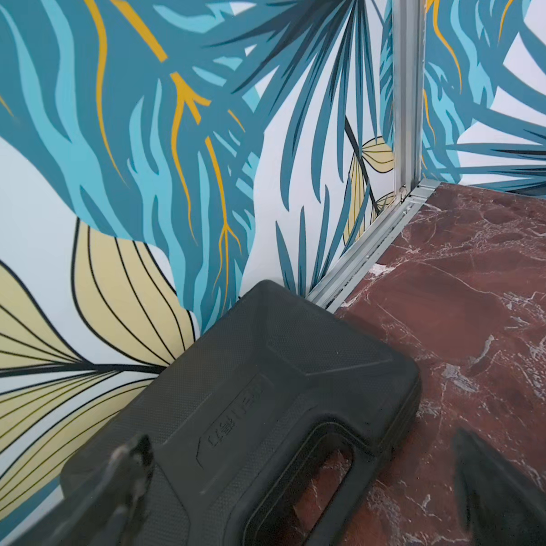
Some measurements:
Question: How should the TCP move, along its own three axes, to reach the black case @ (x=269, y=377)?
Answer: Left: 28mm / down: 95mm / forward: 121mm.

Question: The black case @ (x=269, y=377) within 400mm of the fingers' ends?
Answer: Yes.

